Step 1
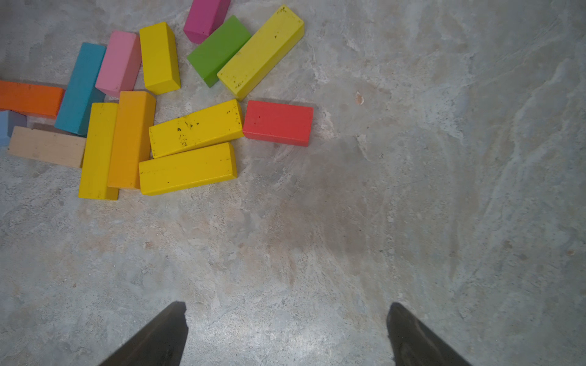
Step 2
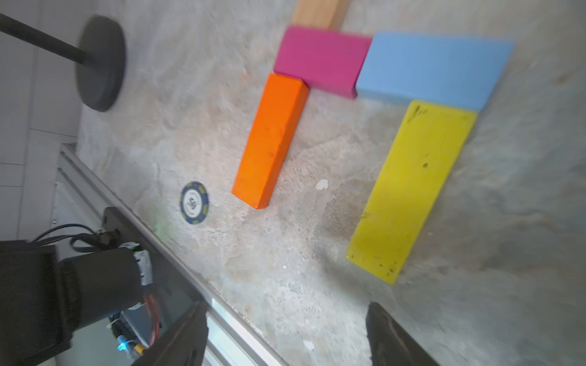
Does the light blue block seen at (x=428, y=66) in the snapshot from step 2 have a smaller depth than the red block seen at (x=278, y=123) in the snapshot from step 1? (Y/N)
Y

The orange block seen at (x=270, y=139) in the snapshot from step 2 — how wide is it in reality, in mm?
About 31 mm

